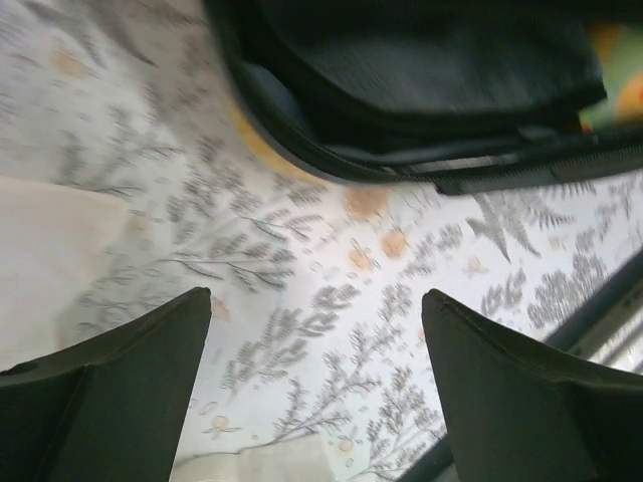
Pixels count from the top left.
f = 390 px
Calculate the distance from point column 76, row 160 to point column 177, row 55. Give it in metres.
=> I get 0.084 m.
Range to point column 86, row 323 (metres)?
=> That's 0.228 m.
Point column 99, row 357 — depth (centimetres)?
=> Roughly 8.2 cm from the viewpoint.
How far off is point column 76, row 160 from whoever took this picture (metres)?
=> It's 0.221 m away.
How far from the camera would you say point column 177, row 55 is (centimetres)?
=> It's roughly 23.0 cm from the lens.
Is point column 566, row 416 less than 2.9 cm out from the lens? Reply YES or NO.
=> NO
